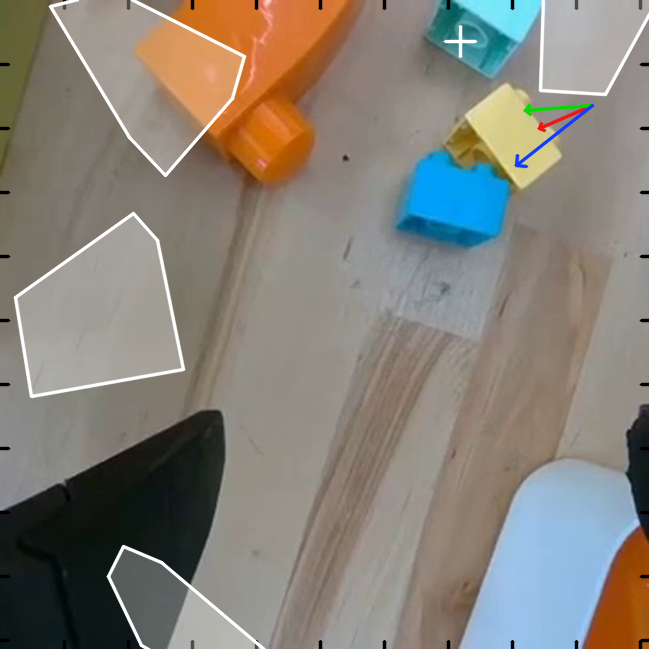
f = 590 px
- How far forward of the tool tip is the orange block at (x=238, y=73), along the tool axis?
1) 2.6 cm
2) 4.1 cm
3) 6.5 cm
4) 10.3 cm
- 4) 10.3 cm
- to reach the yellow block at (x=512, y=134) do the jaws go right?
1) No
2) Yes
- 2) Yes
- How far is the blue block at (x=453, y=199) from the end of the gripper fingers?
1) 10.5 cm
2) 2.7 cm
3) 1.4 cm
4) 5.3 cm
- 1) 10.5 cm
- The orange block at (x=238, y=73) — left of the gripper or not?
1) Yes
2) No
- 1) Yes
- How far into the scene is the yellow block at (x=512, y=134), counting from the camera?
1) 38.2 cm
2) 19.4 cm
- 2) 19.4 cm
